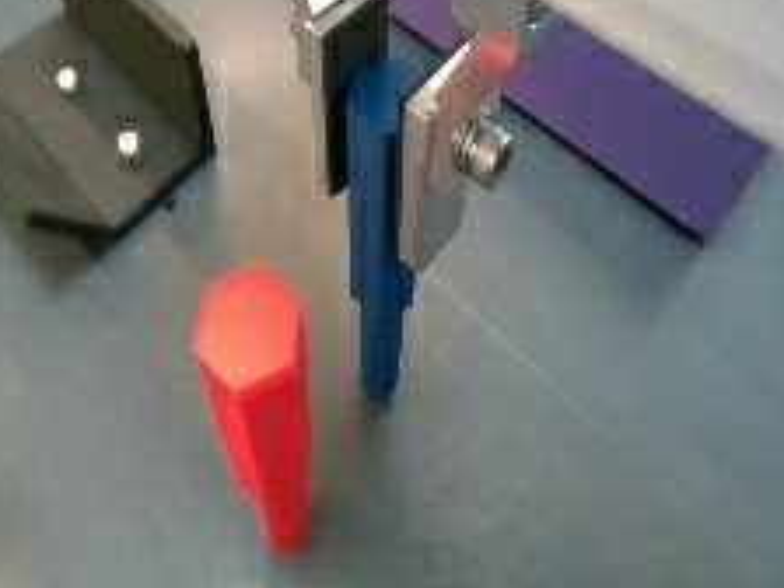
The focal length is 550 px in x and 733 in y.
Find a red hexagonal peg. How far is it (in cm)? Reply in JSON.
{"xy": [264, 390], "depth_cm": 10.6}
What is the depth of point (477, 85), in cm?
11.0
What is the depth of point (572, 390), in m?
0.22
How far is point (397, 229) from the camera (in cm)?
14.5
